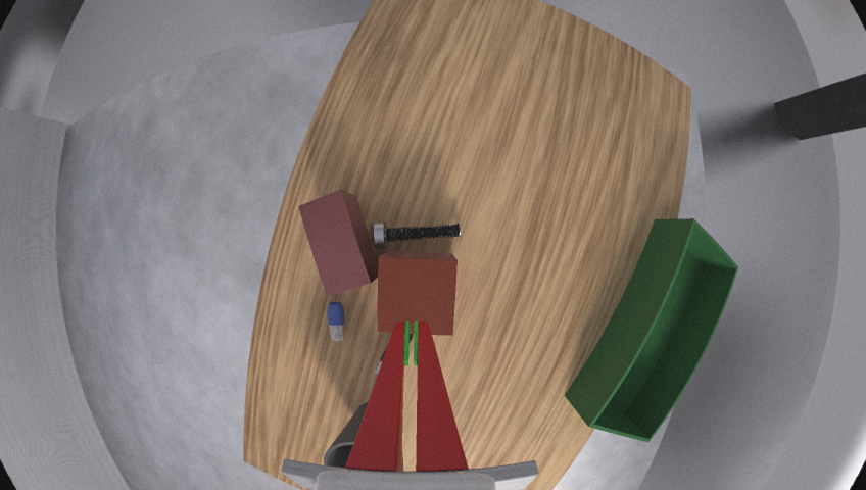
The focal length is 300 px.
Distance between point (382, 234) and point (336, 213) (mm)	40
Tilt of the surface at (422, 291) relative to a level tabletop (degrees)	0
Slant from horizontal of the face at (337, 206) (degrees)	0
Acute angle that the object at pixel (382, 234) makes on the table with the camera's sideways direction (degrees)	4
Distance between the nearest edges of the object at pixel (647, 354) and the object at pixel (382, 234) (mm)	172
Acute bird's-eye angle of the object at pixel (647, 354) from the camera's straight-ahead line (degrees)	25
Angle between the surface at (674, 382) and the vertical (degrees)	0
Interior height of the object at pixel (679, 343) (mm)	54
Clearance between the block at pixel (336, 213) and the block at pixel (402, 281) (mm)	6
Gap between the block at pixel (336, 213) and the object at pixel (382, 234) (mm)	5
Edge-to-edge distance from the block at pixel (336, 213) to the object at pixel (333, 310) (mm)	15
